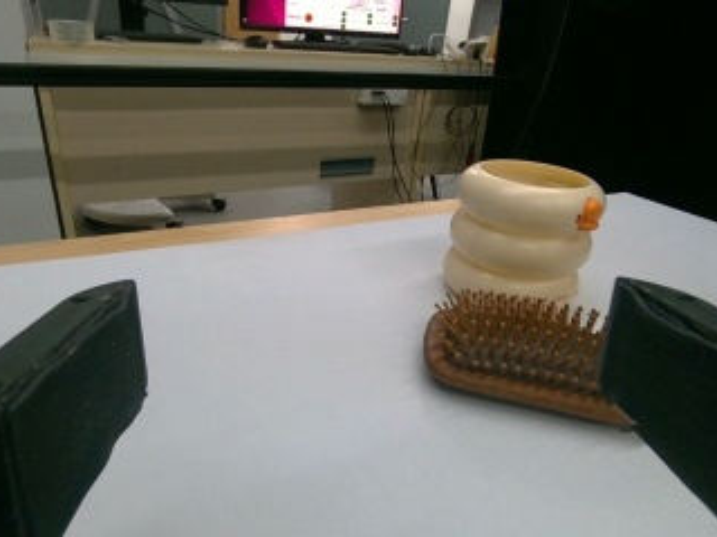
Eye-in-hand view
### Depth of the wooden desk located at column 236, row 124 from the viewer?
About 1448 mm

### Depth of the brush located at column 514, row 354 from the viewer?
About 282 mm

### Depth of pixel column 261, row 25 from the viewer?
About 1665 mm

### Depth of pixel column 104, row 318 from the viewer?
About 77 mm

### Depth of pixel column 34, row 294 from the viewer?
About 337 mm

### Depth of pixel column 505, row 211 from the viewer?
About 339 mm

